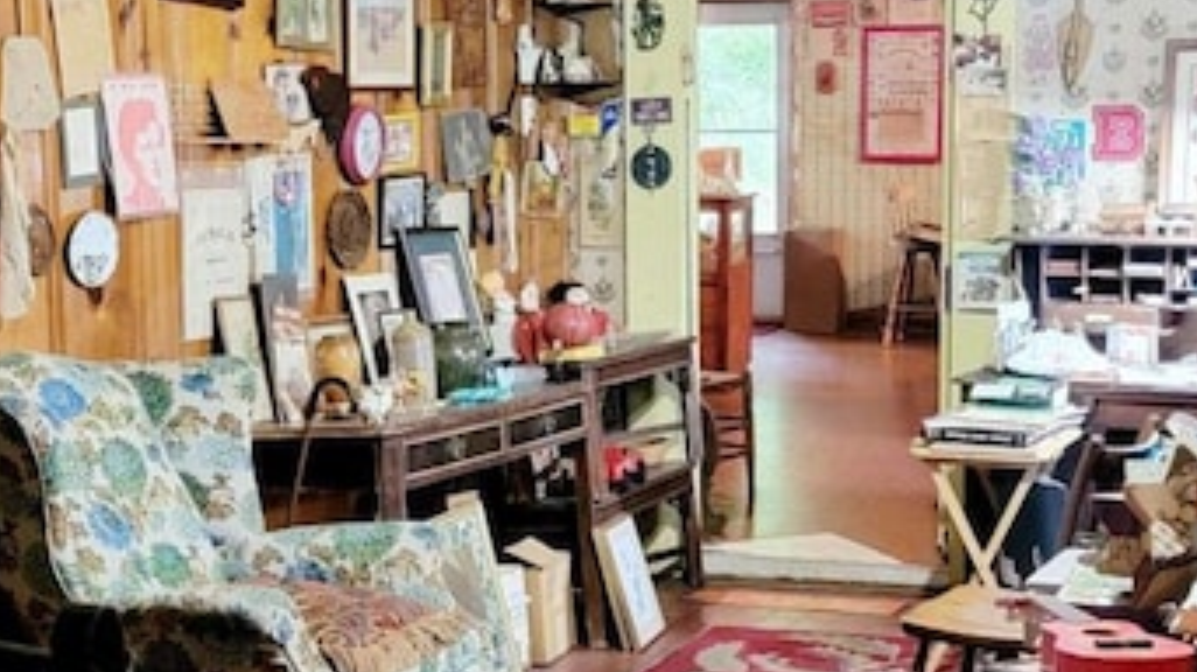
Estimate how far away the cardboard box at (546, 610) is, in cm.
519.1
